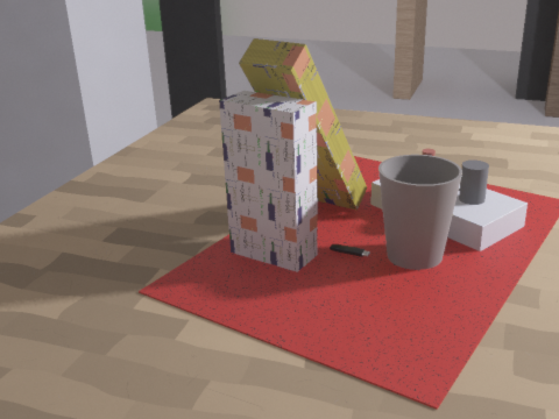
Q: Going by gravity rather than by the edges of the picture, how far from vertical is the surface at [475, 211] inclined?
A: 90°.
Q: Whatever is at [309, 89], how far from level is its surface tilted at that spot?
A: 90°.
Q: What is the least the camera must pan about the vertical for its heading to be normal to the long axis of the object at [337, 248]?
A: 26°.
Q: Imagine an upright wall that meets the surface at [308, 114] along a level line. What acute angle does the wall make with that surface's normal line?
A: 89°.
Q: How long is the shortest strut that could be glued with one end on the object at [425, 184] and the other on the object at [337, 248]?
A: 1.8 centimetres.
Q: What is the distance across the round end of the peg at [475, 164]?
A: 3.1 centimetres.
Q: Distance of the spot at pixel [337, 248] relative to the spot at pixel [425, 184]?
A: 12.1 centimetres.
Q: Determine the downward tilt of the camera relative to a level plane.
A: 26°.
